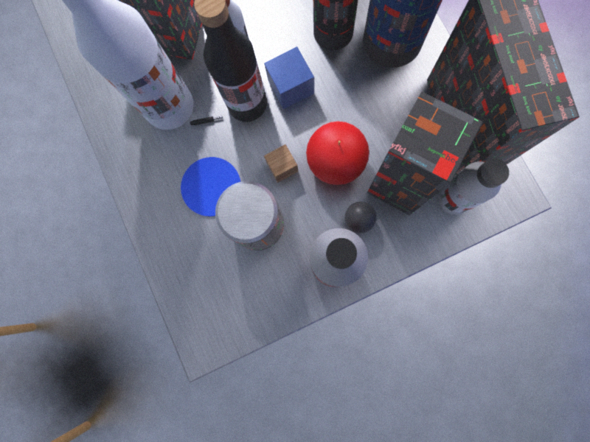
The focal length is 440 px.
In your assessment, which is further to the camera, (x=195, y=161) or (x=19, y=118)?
(x=19, y=118)

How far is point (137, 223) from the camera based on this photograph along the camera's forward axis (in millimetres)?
635

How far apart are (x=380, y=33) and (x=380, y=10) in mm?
42

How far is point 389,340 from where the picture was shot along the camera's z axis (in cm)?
144.7

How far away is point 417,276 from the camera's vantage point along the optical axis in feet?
4.836

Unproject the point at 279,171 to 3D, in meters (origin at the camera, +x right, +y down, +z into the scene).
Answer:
(-0.020, -0.067, 0.601)

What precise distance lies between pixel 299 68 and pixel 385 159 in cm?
22.0

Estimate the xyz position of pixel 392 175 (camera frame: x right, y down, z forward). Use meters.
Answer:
(0.109, -0.051, 0.497)

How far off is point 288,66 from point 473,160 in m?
0.272

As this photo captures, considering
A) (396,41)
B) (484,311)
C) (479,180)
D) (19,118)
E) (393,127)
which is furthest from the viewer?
(19,118)

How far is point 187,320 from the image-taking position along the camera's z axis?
611 millimetres

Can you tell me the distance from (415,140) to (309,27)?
1.082 feet

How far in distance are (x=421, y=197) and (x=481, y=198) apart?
6.9 cm

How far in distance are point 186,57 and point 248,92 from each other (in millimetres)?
165

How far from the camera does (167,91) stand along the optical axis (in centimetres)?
56.5

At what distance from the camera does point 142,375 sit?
1469 mm

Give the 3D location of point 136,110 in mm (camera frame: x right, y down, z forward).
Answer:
(-237, -164, 661)

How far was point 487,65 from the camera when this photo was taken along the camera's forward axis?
1.514 feet

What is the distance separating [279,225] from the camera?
21.90 inches

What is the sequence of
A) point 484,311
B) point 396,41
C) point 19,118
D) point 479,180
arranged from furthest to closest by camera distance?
1. point 19,118
2. point 484,311
3. point 396,41
4. point 479,180

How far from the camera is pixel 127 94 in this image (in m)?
0.538

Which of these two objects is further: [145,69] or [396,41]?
[396,41]
